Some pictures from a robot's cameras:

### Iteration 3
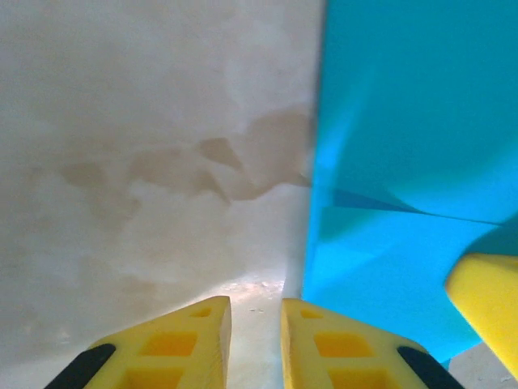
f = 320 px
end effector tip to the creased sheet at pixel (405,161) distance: 7.5 cm

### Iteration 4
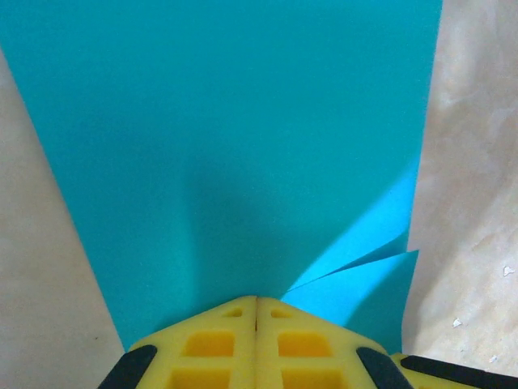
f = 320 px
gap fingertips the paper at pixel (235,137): 5.2 cm

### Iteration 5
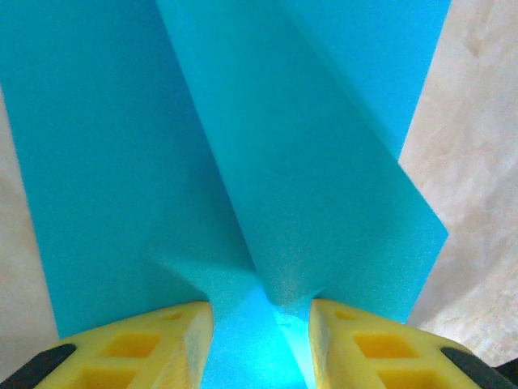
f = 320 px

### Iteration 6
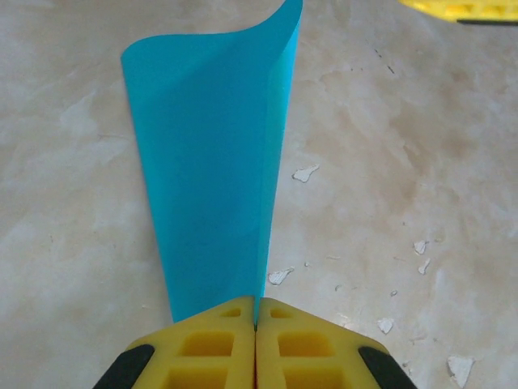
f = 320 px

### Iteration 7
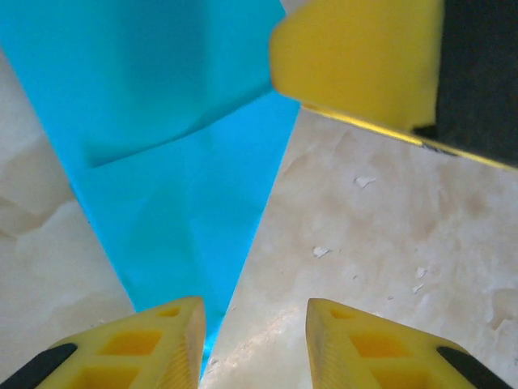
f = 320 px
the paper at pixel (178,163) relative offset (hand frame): Left: 3.3 cm, up: 2.5 cm, forward: 5.9 cm

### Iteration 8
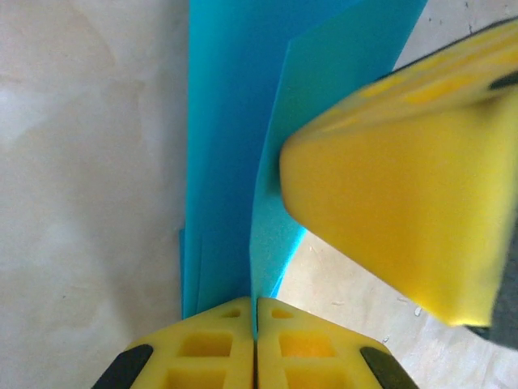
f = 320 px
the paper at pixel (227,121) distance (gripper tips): 5.5 cm
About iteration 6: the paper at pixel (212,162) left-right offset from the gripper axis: Left: 1.9 cm
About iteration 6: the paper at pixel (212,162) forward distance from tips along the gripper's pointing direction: 6.4 cm
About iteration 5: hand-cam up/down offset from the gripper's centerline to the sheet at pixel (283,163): Up: 4.4 cm
